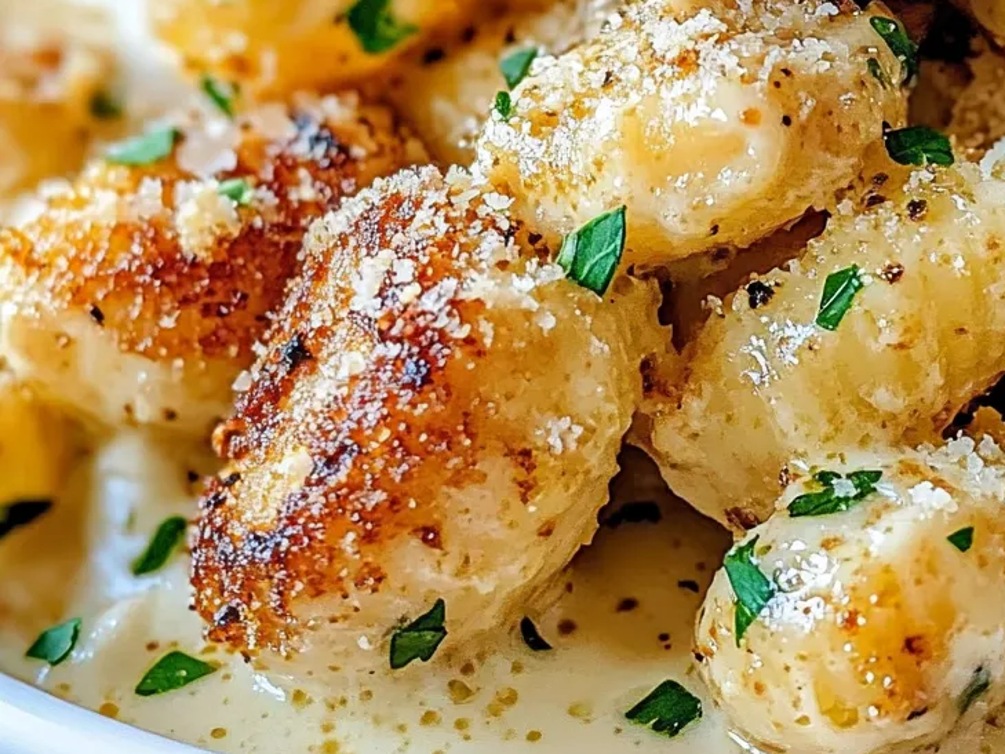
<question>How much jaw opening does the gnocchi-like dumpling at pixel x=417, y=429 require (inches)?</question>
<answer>roughly 1.0 in</answer>
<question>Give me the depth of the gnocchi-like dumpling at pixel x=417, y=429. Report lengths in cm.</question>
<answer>It's roughly 18.0 cm from the lens.</answer>
